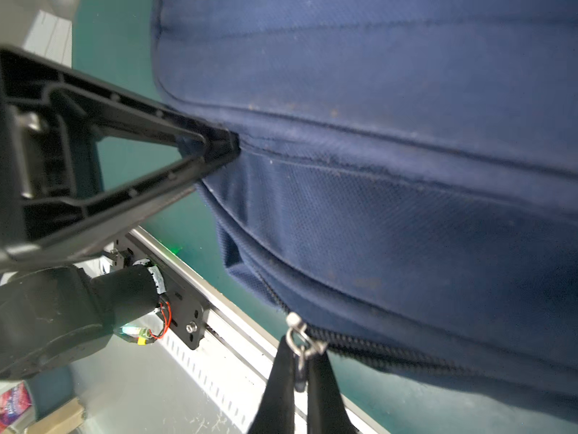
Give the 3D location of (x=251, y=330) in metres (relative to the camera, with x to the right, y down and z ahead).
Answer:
(-0.041, 0.116, 0.267)

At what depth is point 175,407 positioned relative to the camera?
14.36 inches

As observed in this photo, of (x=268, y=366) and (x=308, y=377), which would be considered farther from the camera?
(x=268, y=366)

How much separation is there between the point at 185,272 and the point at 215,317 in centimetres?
6.5

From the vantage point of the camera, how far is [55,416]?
0.540 meters

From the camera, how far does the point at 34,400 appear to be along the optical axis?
51.6 centimetres

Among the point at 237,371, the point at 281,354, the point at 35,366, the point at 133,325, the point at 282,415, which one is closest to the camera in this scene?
the point at 282,415

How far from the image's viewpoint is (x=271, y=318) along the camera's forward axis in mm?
253

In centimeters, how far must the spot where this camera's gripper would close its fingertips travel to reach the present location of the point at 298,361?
1.4

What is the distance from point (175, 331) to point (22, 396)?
54.9cm

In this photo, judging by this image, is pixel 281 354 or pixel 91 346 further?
pixel 91 346

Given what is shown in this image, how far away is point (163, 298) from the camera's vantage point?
1.023 ft

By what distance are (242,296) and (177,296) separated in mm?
95

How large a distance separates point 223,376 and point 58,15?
52.7 cm

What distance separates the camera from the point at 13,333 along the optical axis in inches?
7.77

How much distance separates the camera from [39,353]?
206 millimetres

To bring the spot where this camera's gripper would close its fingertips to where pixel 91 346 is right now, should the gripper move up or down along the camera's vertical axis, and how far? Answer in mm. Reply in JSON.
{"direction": "down", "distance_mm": 72}

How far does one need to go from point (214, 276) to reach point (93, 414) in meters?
0.546

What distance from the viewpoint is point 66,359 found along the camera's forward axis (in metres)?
0.236

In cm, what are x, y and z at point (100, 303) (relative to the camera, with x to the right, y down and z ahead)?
(-20.0, 8.6, 25.7)

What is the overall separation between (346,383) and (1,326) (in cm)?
29.1

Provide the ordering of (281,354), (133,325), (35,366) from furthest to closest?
(133,325) > (35,366) > (281,354)

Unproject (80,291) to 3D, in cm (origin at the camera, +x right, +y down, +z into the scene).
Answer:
(-20.8, 6.9, 24.1)

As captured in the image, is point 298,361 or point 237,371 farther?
point 237,371

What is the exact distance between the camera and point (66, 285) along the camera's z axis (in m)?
0.233

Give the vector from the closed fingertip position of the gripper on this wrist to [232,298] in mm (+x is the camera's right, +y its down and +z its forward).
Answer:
(-64, 36, 180)

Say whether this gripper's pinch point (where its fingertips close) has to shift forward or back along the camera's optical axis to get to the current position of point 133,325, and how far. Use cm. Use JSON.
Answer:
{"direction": "forward", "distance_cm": 24.9}
